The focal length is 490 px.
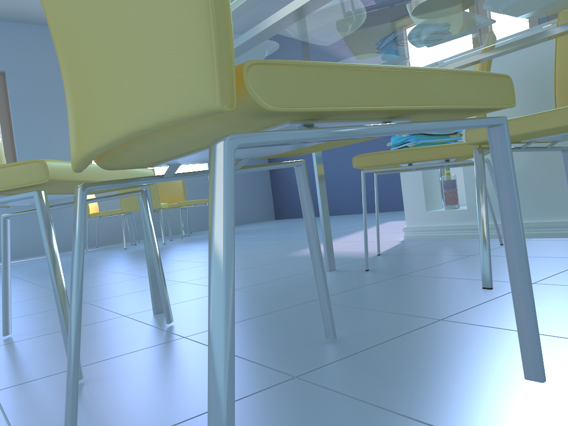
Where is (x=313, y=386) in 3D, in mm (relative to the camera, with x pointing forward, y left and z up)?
(686, -41, -242)

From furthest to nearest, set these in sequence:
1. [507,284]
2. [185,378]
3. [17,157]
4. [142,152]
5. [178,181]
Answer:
[178,181]
[17,157]
[507,284]
[185,378]
[142,152]

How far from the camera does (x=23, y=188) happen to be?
0.84 m

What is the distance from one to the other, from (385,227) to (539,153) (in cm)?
154

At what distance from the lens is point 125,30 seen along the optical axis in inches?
16.4

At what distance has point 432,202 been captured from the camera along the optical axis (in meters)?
2.34

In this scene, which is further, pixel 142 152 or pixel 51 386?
pixel 51 386

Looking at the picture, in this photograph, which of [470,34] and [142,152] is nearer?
[142,152]

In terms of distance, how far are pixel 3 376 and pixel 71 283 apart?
18.0 inches

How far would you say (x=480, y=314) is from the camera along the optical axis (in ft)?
3.08

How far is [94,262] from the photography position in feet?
11.0

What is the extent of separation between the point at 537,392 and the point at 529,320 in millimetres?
84

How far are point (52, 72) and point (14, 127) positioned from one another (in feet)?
2.46

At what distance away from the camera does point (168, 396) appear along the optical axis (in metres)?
0.71

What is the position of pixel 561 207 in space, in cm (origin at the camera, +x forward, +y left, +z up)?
(182, -103, 2)

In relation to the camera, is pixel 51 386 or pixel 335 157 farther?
pixel 335 157

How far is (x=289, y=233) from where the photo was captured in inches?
154

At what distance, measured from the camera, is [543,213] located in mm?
1876

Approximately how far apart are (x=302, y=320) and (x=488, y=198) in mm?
1072

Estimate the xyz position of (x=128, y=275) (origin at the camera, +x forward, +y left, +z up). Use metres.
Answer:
(2.33, 0.74, -0.30)

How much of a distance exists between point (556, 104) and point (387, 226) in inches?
83.6

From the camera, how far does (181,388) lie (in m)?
0.74

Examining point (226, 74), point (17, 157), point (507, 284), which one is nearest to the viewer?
point (226, 74)
